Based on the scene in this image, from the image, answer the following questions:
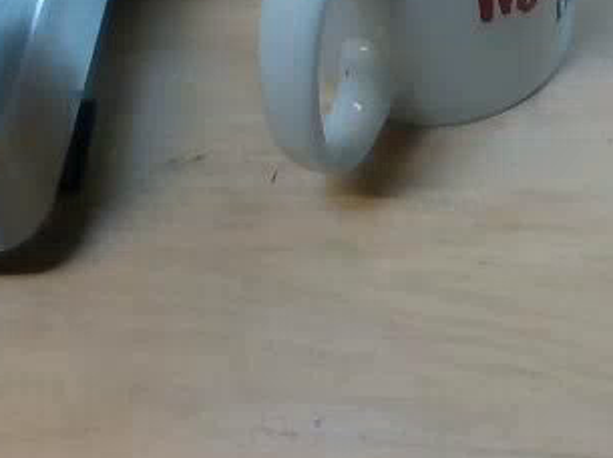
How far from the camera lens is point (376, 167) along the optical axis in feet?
1.159

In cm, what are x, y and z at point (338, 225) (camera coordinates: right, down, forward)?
(0.9, -0.1, 34.3)

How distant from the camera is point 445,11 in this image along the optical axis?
0.322 metres

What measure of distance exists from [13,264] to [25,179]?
3.4 cm

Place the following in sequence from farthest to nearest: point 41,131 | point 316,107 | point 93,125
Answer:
point 93,125
point 41,131
point 316,107

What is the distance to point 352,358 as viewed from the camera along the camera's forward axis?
0.317 m

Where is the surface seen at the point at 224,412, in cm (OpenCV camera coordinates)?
(-2.1, 4.7, 31.4)

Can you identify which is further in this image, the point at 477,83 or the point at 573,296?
the point at 477,83

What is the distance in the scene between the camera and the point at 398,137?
0.358 metres

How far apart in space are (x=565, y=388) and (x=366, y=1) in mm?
111

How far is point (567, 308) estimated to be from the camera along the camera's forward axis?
12.39 inches

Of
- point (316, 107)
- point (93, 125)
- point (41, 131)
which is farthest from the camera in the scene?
point (93, 125)

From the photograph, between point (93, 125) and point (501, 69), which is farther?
point (93, 125)

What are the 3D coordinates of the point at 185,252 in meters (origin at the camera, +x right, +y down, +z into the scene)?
(-0.033, 0.007, 0.346)

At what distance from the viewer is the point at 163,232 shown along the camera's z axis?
0.352 m

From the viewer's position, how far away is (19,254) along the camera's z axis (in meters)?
0.355

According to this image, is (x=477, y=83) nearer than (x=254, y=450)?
No

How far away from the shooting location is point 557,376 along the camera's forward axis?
0.303 metres

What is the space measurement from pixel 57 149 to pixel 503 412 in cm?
14.1

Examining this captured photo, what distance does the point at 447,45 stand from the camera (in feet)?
1.088

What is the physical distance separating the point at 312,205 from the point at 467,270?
50 millimetres

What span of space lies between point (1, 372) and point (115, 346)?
0.100 ft
